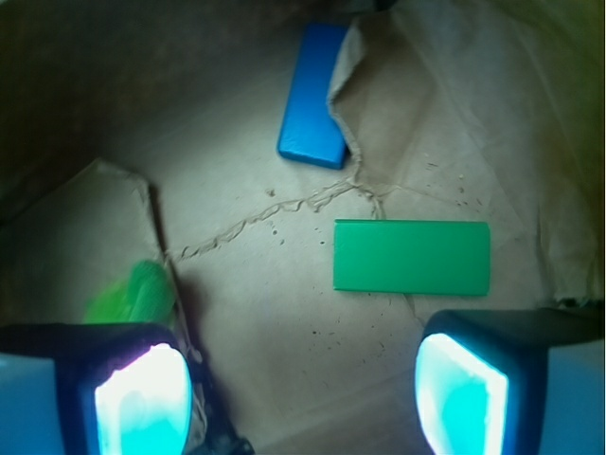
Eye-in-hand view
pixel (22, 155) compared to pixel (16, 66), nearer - Pixel (16, 66)
